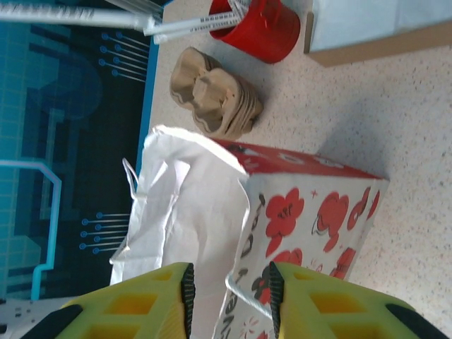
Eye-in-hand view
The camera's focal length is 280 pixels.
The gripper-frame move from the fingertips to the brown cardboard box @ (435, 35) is 21.2cm to the right, 7.4cm up and 24.8cm forward.
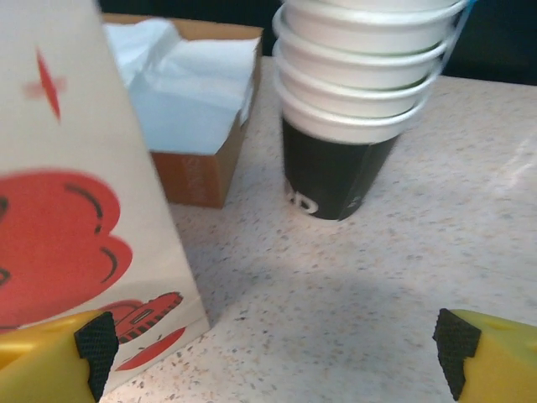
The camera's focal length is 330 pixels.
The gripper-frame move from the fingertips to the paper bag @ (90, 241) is 5.3cm to the left, 2.1cm up and 1.2cm forward.
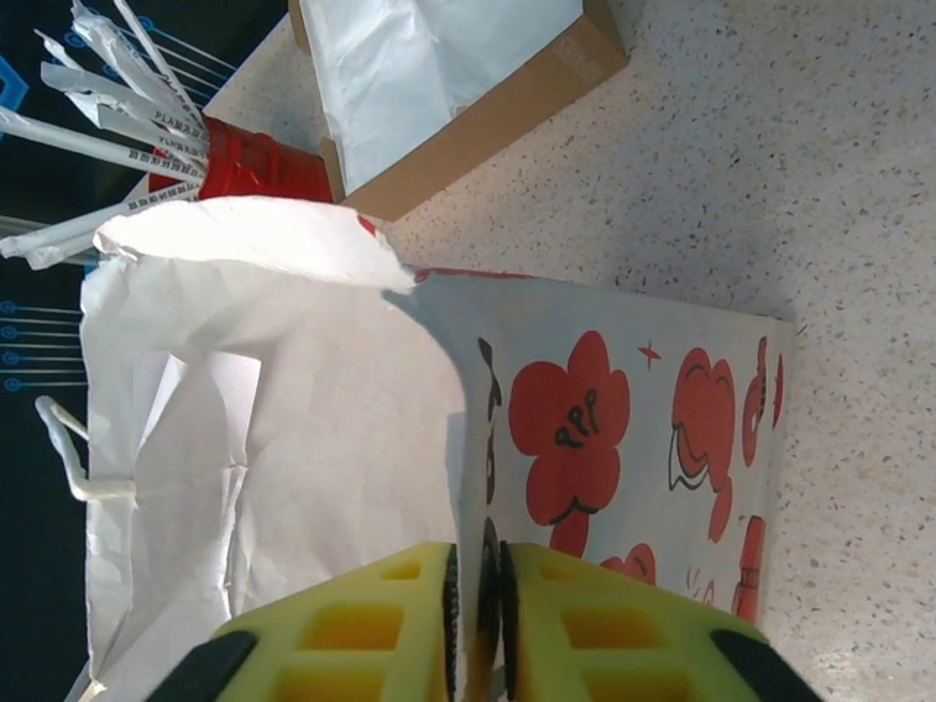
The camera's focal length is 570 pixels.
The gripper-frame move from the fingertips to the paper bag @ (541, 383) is 1.2cm to the right, 1.9cm up and 2.7cm forward.
